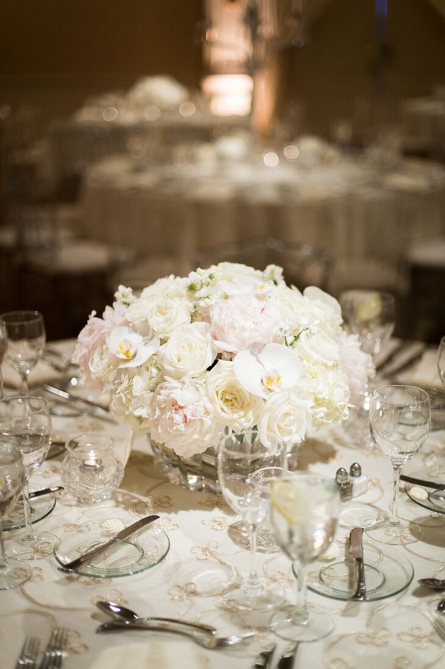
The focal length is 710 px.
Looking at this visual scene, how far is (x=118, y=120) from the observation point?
6.06 metres

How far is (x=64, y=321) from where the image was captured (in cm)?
473

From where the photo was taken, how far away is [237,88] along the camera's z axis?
9.08 metres

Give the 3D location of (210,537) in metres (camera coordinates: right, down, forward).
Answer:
(-0.02, 0.33, 1.14)

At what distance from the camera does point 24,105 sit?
24.0 ft

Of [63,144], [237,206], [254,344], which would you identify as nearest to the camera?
[254,344]

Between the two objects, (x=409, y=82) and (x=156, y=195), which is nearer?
(x=156, y=195)

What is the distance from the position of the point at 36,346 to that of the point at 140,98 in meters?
5.12

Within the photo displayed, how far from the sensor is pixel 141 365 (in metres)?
1.19

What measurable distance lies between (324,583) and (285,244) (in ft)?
8.18

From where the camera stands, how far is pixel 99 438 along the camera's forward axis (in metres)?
1.25

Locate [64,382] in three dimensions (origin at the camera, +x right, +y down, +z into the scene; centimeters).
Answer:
(-39, 12, 176)

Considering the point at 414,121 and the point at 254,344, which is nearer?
the point at 254,344

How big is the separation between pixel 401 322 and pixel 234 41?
6066 millimetres

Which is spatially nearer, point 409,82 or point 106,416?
point 106,416

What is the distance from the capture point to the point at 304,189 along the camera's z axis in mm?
3787

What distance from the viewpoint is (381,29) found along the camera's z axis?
8.57 metres

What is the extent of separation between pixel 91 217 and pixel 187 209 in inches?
35.5

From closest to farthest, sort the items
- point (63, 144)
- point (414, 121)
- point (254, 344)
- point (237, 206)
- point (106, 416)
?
point (254, 344), point (106, 416), point (237, 206), point (63, 144), point (414, 121)

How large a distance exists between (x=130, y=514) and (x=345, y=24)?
8.92 m

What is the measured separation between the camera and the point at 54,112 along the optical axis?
7.65 metres

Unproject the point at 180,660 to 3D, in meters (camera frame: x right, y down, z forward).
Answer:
(-0.05, 0.40, 0.88)

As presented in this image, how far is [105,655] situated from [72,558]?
210mm
